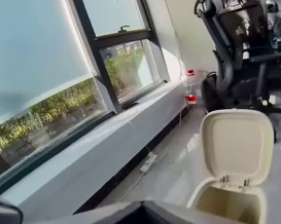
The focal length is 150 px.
Relative to the camera, the point at (74, 115) sits at a depth of 1.2 meters.
The black office chair at (241, 34) is at a depth of 1.2 meters.
The additional distance from the camera to the point at (136, 181), beyond the point at (43, 183), is 0.3 meters.
